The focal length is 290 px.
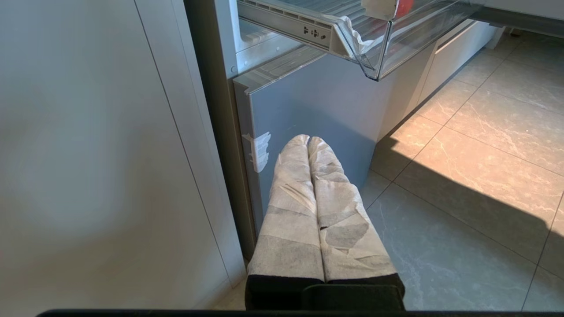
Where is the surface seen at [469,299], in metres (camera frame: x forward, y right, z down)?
(0.976, 0.656, 0.482)

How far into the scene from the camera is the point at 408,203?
126.1 centimetres

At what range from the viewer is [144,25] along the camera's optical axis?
15.06 inches

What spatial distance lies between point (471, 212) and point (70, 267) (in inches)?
54.53

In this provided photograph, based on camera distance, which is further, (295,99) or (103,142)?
(295,99)

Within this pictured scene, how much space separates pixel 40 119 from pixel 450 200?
1.415 m

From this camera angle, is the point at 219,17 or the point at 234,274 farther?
the point at 234,274

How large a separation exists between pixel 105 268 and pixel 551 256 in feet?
4.831

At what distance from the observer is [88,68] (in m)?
0.362

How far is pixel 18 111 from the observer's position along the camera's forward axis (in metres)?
0.334

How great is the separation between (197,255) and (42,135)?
0.482 meters

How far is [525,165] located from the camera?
1.412 metres

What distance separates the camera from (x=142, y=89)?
425 mm

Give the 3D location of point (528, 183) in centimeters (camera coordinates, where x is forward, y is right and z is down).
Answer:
(133.1, 116.7, 11.9)

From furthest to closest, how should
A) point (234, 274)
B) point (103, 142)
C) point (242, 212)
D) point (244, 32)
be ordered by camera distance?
point (234, 274) → point (242, 212) → point (244, 32) → point (103, 142)

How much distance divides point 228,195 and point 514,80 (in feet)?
7.240

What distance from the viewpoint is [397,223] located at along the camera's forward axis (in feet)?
3.916

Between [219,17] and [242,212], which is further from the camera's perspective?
[242,212]

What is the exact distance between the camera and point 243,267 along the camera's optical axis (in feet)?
3.240

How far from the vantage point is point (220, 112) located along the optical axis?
0.573m

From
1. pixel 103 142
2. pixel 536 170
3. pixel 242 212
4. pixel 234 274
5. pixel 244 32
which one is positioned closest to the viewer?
pixel 103 142

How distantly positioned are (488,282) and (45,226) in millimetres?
1285

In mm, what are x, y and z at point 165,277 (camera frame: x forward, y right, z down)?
(694, -269, 284)
